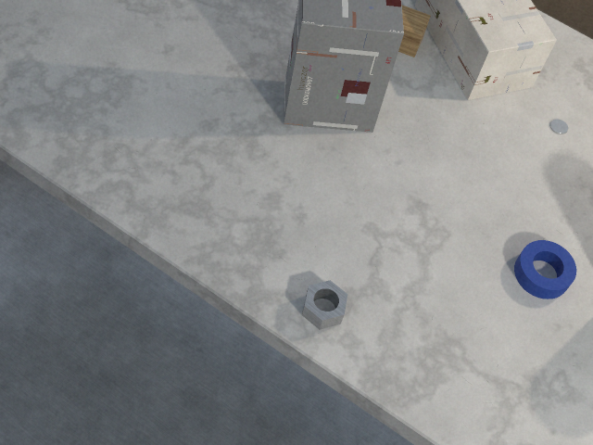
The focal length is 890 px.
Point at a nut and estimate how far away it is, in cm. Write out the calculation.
Location: (330, 295)
Endpoints: (319, 329), (330, 280)
Apparent size = √((330 − 319)² + (329 − 280)²) = 50 px
True size ≈ 4.8 cm
Distance = focal length × true size / apparent size = 890 × 4.8 / 50 = 85.4 cm
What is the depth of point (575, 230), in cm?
95.5
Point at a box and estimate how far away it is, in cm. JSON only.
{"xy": [341, 62], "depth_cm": 89.8}
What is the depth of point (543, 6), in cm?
223.1
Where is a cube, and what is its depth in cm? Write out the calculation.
Location: (412, 30)
Endpoints: (402, 52), (416, 10)
Apparent size = √((416 − 402)² + (52 − 10)²) = 44 px
True size ≈ 5.0 cm
Distance = focal length × true size / apparent size = 890 × 5.0 / 44 = 101.1 cm
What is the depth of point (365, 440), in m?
1.566
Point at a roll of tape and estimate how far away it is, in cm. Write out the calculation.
Location: (538, 281)
Endpoints: (521, 253), (569, 285)
Apparent size = √((569 − 521)² + (285 − 253)²) = 58 px
True size ≈ 5.6 cm
Distance = focal length × true size / apparent size = 890 × 5.6 / 58 = 85.9 cm
